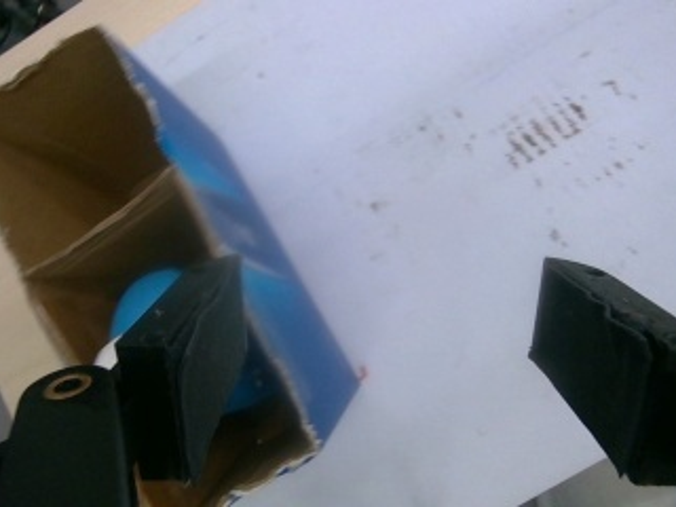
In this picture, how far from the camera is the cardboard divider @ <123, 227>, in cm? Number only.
24.4
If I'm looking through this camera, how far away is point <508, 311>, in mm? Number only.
358
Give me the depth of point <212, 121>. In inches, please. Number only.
16.0
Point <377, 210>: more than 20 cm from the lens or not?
Yes
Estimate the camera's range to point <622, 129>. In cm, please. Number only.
35.8
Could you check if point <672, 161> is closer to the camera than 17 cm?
No
